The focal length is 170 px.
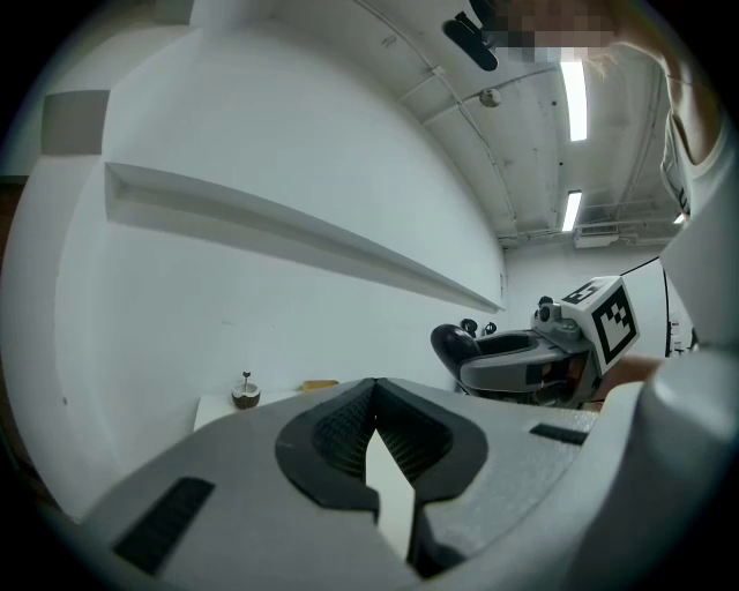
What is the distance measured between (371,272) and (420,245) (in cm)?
39.8

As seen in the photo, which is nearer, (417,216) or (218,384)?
(218,384)

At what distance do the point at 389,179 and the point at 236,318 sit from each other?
107.4 cm

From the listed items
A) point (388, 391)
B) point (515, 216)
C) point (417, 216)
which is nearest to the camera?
point (388, 391)

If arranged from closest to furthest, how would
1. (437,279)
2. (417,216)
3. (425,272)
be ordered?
(417,216)
(425,272)
(437,279)

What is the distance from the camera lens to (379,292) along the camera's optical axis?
3.463 ft

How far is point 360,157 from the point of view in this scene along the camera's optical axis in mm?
805

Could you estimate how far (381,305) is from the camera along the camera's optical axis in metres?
1.064

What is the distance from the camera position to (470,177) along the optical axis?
2.014m

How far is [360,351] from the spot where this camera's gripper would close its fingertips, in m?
0.881

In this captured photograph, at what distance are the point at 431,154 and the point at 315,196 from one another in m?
1.476

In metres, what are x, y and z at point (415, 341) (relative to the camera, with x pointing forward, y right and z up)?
(1.288, 0.330, -0.369)

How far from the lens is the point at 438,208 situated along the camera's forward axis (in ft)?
4.433

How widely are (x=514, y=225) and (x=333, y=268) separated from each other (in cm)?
375.6

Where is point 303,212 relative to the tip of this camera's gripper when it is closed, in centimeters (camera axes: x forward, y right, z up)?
(49.2, -26.8, 35.6)

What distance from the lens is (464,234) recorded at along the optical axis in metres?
1.742

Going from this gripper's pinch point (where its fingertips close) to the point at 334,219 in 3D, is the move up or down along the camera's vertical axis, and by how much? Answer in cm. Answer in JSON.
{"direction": "up", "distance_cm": 36.0}

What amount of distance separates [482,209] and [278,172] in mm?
3159

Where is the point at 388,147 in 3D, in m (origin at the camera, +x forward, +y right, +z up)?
(0.969, 0.112, 0.981)

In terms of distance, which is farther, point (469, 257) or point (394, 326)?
point (469, 257)

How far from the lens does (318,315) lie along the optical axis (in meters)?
0.790

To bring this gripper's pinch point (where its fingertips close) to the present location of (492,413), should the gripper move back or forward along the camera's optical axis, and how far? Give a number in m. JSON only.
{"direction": "back", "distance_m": 0.057}

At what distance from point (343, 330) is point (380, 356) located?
32.3 cm

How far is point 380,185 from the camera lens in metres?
0.892

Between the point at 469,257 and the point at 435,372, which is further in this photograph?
the point at 469,257

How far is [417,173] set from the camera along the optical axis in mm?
1175

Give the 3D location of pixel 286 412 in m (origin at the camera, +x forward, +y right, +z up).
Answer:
(0.063, -0.037, -0.053)
